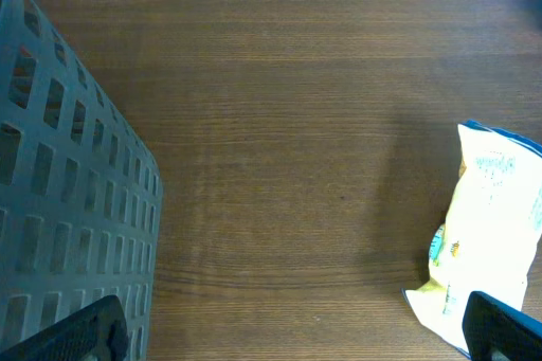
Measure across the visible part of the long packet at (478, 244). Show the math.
True size ≈ 20.3 cm
Edges: (442, 338), (520, 137)
Apparent size = √((520 - 442)² + (338 - 137)²) = 216 px
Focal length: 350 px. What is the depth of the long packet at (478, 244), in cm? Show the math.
Depth = focal length × true size / apparent size = 350 × 20.3 / 216 = 32.9 cm
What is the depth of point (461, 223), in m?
0.315
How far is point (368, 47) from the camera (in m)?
0.428
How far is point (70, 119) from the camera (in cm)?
19.1
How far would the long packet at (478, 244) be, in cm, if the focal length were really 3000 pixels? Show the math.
Depth = focal length × true size / apparent size = 3000 × 20.3 / 216 = 281.9 cm
